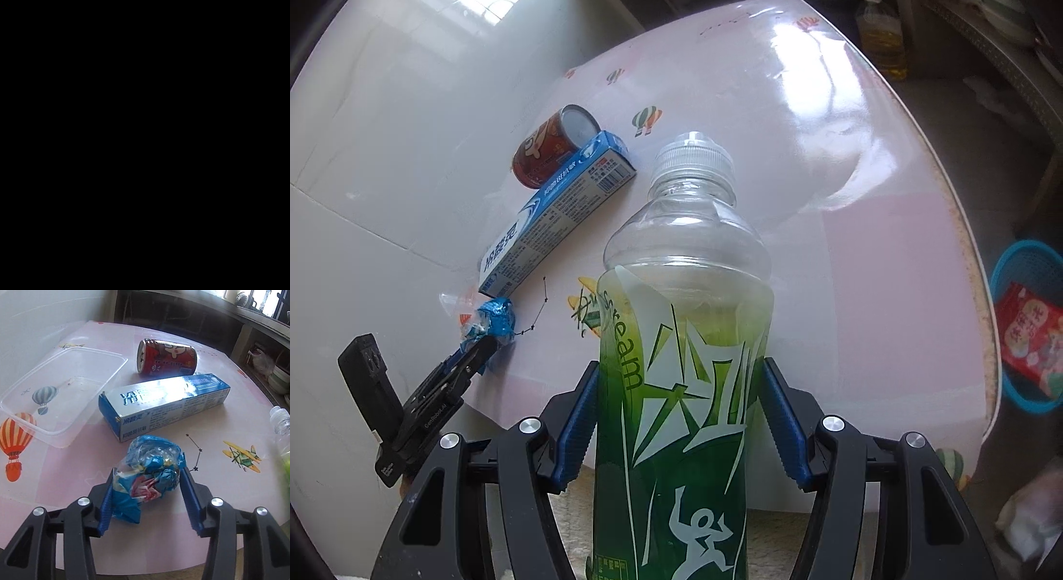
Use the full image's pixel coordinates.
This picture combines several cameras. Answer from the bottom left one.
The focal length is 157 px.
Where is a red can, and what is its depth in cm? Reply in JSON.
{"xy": [167, 357], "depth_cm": 21.5}
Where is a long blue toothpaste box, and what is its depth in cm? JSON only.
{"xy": [160, 400], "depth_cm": 16.1}
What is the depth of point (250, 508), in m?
0.130
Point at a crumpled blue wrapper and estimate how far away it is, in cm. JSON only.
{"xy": [151, 467], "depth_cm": 10.1}
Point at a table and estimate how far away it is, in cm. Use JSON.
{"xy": [211, 426], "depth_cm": 20.2}
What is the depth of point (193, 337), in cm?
122.9
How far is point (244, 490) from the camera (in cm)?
14.4
